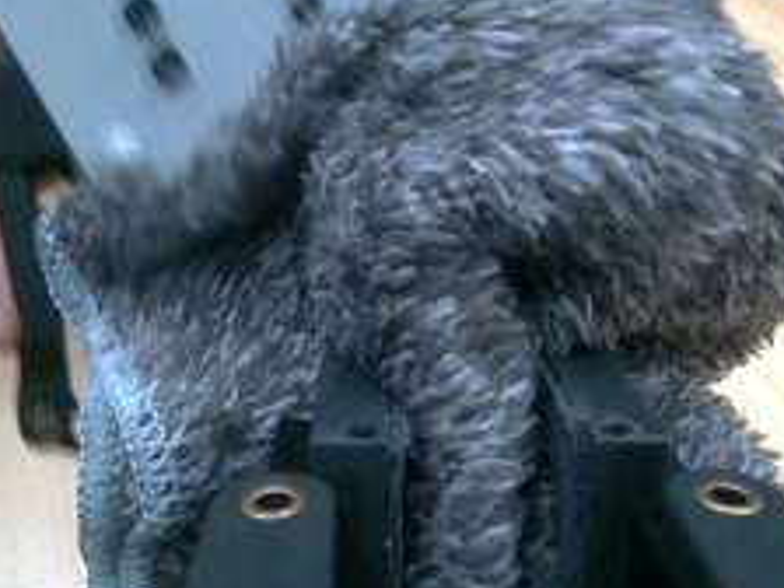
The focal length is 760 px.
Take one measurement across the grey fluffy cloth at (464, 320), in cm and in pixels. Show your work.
Real span ≈ 9.2 cm
Endpoints: (71, 320), (782, 320)
Span in the image = 782 - 71 = 711 px
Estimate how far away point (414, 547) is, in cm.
8.3
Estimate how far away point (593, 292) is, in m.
0.088
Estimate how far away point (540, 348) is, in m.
0.091
